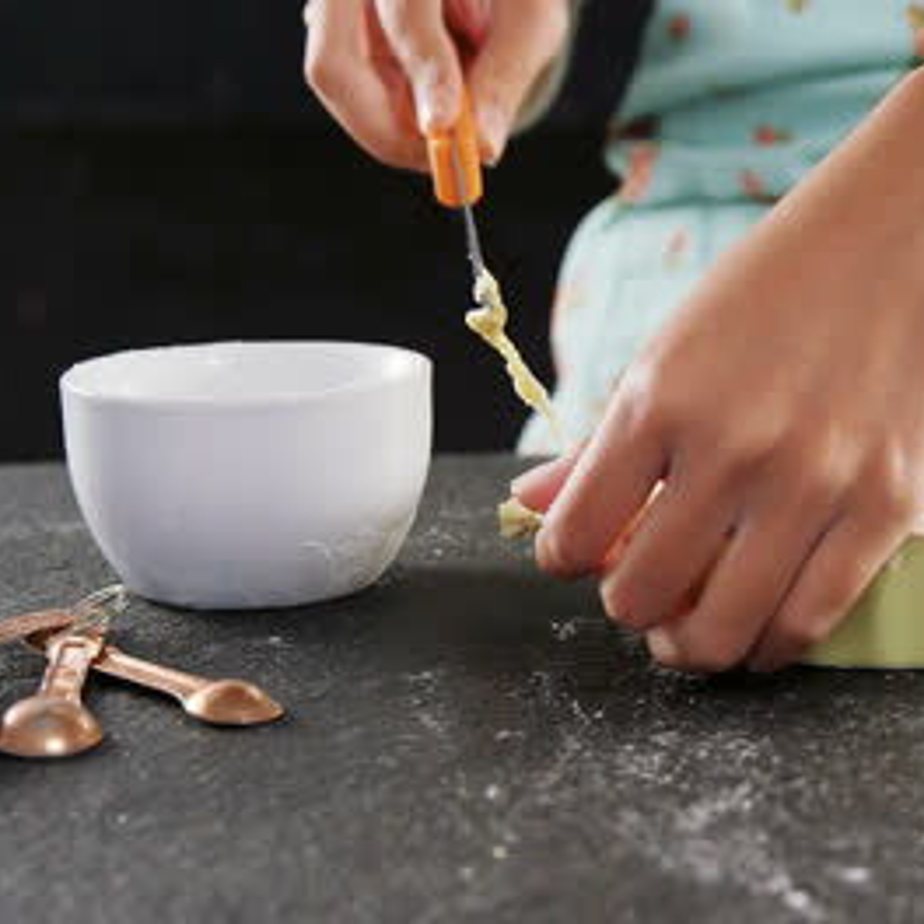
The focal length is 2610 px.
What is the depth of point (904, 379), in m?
0.78
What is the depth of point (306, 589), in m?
0.92
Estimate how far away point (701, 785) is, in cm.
75.5
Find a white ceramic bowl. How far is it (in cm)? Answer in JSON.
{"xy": [250, 467], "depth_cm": 87.9}
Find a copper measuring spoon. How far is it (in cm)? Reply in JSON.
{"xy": [187, 687], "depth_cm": 82.1}
